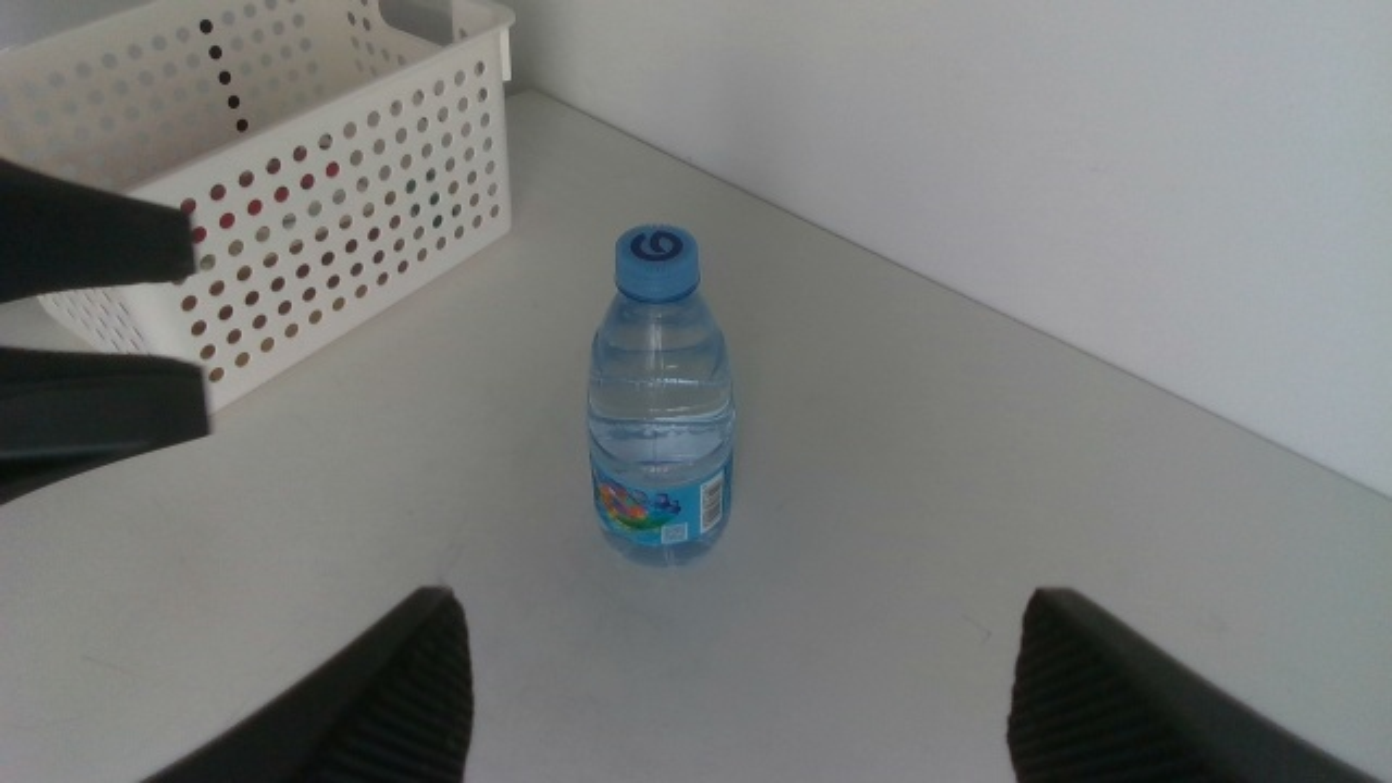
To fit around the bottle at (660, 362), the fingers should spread 2.4 inches.
